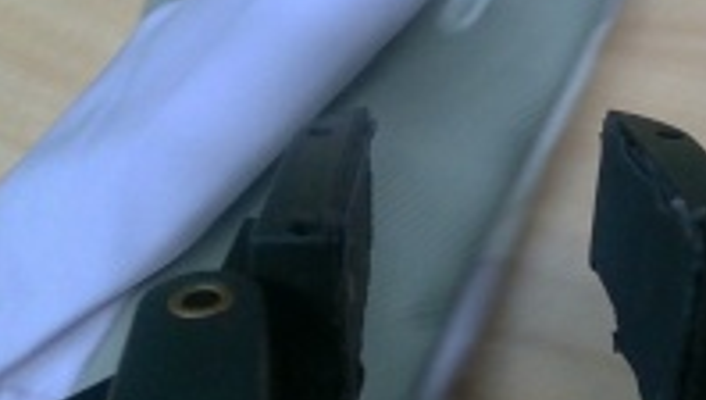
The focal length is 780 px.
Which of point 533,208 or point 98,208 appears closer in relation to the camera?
point 98,208

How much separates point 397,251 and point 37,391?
64 millimetres

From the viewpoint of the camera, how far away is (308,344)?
73mm

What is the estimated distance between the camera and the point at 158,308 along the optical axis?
0.221 feet

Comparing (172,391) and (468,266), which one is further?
(468,266)

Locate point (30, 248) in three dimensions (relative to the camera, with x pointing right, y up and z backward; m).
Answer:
(-0.059, -0.009, -0.148)

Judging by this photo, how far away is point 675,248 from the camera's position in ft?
0.256

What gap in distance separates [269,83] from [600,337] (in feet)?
0.264

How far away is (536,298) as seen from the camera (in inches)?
6.22

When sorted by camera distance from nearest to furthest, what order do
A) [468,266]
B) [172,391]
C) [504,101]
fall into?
[172,391], [468,266], [504,101]

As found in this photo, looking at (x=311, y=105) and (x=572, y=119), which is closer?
(x=311, y=105)

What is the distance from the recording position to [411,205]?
0.451ft

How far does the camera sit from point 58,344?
5.35 inches

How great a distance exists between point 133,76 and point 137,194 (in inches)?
1.05

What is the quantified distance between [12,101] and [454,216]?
13.5cm

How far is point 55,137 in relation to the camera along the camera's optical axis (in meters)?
0.155

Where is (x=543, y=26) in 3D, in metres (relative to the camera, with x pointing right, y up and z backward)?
(0.042, 0.038, -0.164)

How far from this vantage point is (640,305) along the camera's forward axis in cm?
8.7

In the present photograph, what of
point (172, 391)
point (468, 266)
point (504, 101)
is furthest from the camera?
point (504, 101)

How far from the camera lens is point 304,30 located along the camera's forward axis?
0.140 m

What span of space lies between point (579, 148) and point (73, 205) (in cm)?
10.6

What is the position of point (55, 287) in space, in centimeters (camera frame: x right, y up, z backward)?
(-5.0, -1.5, -13.7)

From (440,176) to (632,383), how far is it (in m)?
0.054
